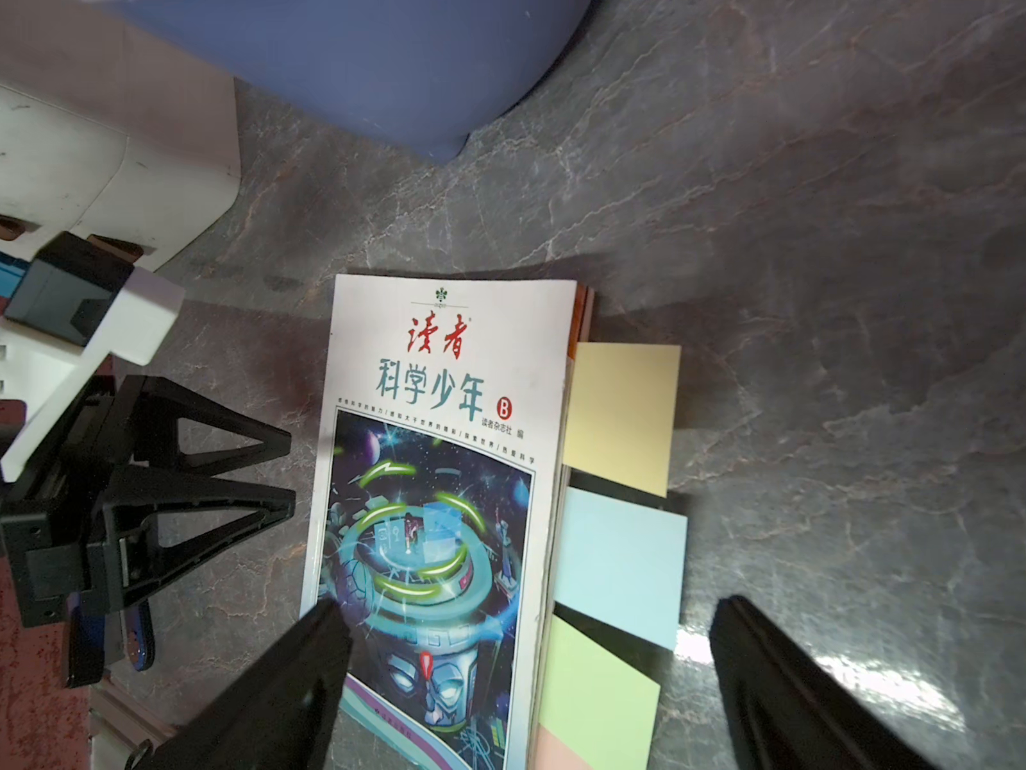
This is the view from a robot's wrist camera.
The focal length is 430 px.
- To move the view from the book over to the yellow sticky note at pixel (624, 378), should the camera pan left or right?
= right
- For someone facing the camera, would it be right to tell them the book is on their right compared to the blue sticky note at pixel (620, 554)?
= yes
